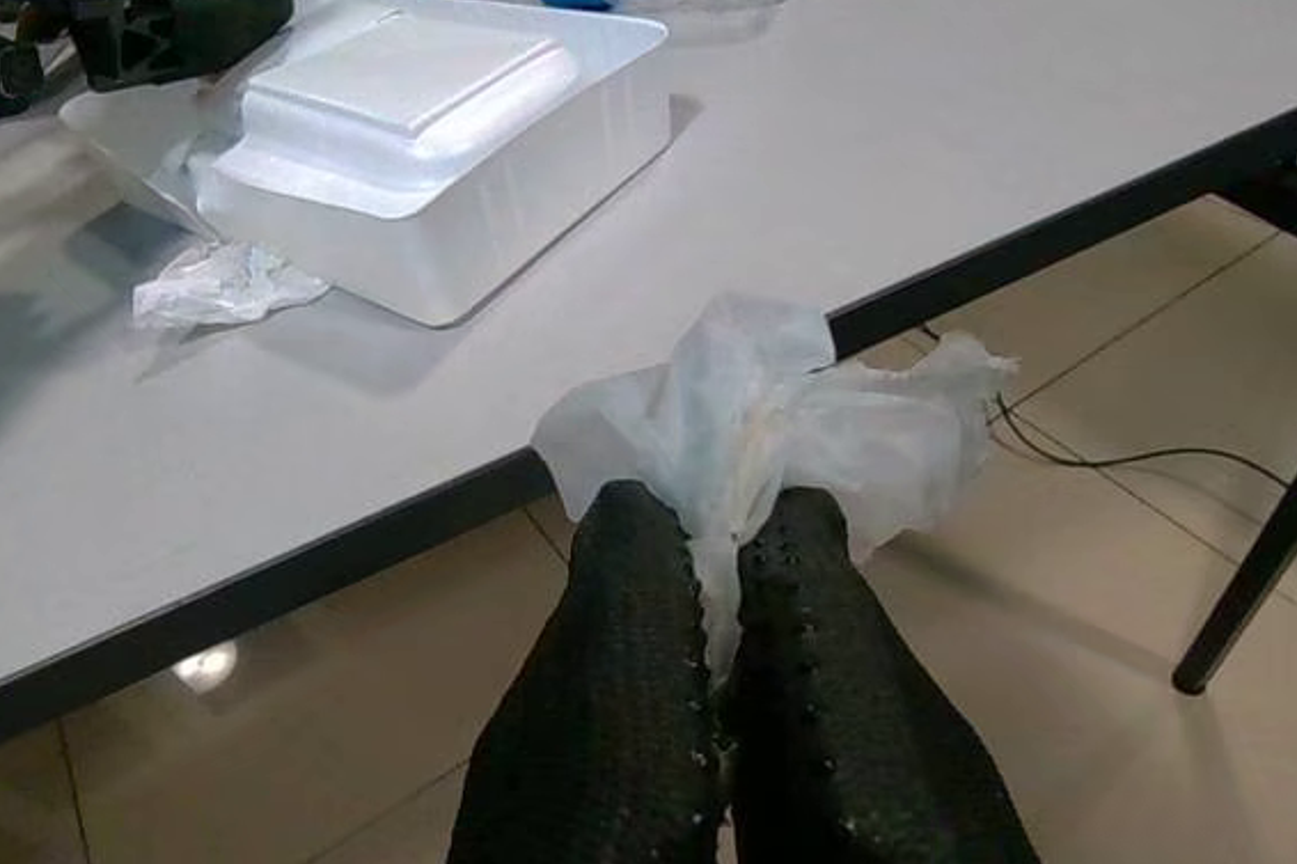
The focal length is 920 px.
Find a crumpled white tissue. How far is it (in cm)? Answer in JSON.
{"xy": [789, 415], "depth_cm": 9.1}
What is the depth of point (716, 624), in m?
0.078
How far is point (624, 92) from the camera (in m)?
0.243
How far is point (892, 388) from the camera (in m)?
0.096
